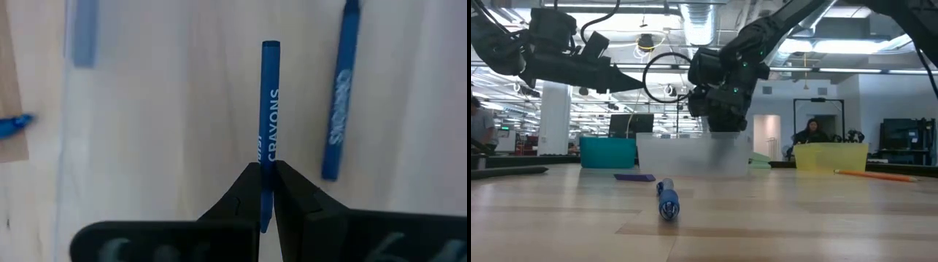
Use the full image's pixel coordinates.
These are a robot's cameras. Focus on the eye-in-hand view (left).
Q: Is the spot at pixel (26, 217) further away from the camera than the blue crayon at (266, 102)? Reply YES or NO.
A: YES.
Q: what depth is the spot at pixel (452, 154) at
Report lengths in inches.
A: It's 4.0 inches away.
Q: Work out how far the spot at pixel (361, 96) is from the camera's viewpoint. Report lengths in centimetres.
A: That's 11.0 centimetres.
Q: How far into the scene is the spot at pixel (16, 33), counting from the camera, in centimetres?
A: About 17.6 centimetres from the camera.
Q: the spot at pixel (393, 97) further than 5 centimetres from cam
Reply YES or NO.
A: YES.
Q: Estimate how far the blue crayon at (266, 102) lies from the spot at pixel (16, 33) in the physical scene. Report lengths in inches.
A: It comes to 8.1 inches.
